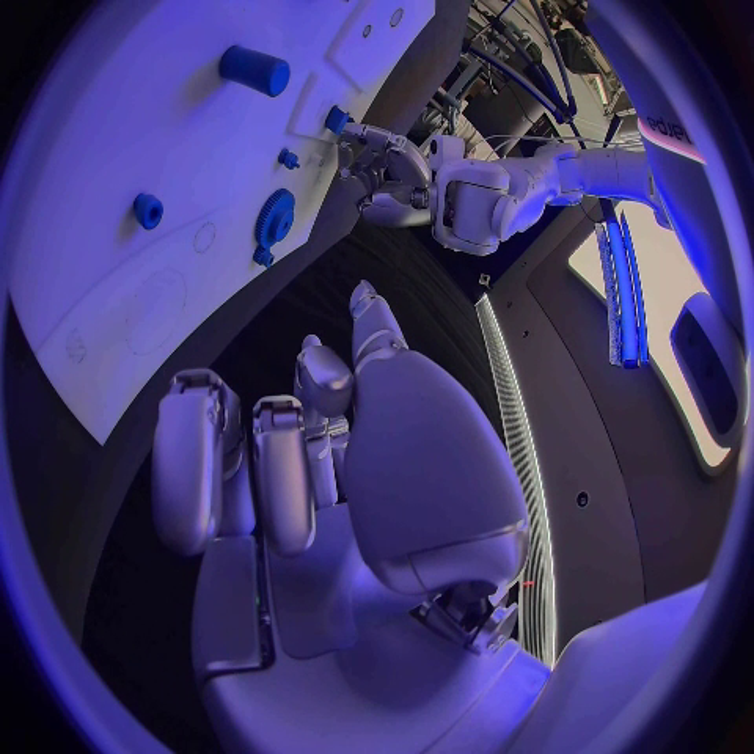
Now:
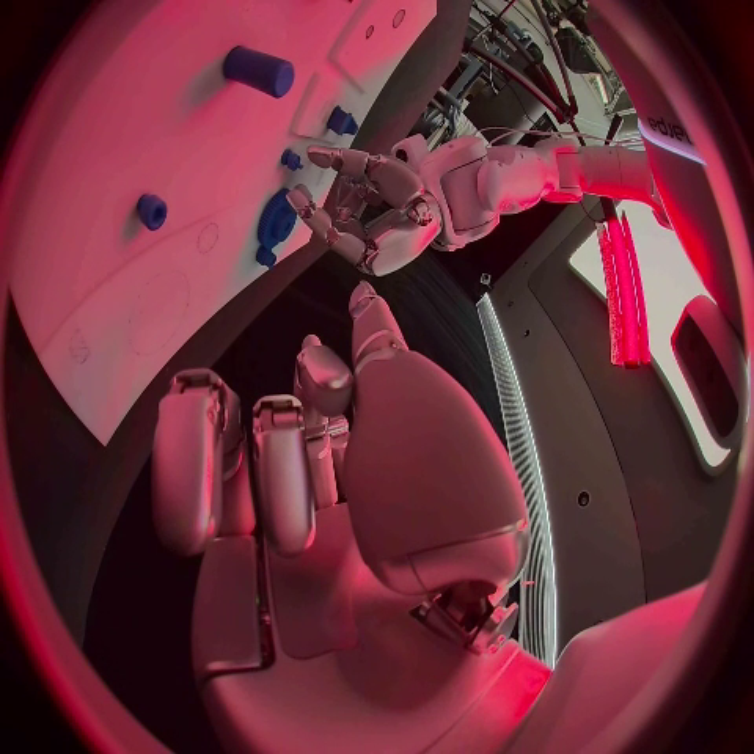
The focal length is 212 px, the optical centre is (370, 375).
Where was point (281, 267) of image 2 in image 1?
[279, 267]
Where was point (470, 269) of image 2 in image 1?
[469, 271]
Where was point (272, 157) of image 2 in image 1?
[269, 157]
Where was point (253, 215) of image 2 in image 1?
[251, 215]
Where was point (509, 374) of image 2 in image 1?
[508, 373]
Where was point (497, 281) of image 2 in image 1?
[496, 282]
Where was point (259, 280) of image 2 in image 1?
[257, 279]
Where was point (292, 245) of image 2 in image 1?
[290, 245]
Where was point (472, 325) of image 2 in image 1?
[471, 327]
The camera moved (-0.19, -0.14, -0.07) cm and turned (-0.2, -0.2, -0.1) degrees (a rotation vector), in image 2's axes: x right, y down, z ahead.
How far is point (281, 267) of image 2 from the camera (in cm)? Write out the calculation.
Match in image 1: (279, 267)
Lens distortion: too large to triangulate
Depth by eye ≈ 35.0 cm
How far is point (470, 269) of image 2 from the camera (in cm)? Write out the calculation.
Match in image 1: (469, 271)
Lens distortion: too large to triangulate
Depth by eye ≈ 273.2 cm
